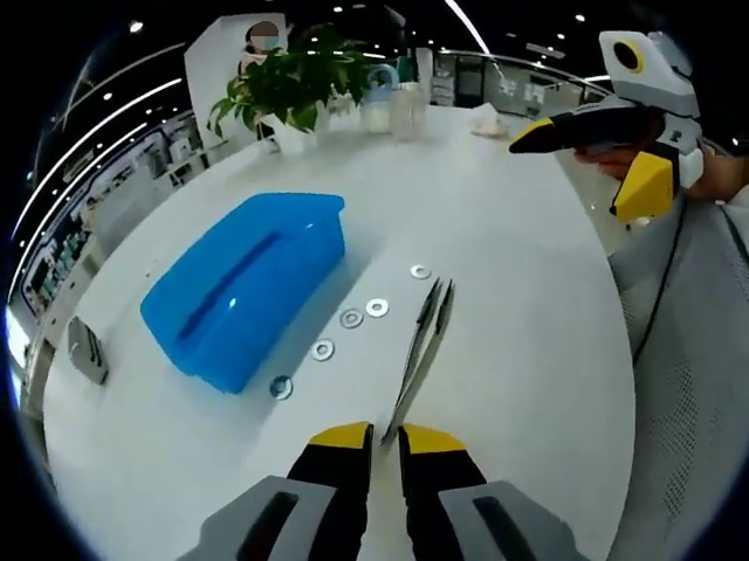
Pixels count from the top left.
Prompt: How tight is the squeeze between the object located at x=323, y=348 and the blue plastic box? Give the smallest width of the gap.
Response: 0.024 metres

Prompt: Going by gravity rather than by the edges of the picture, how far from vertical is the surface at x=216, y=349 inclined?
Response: 3 degrees

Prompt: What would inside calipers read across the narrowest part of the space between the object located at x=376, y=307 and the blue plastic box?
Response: 0.042 metres

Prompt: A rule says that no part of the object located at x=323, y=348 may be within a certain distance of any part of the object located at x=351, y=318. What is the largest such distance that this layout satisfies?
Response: 0.014 metres

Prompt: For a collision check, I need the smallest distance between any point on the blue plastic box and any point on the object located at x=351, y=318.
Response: 0.029 metres

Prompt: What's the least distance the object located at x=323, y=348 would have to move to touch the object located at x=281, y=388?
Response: 0.021 metres

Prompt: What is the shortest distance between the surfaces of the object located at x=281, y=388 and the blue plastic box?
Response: 0.013 metres

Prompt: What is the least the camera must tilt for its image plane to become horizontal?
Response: 45 degrees

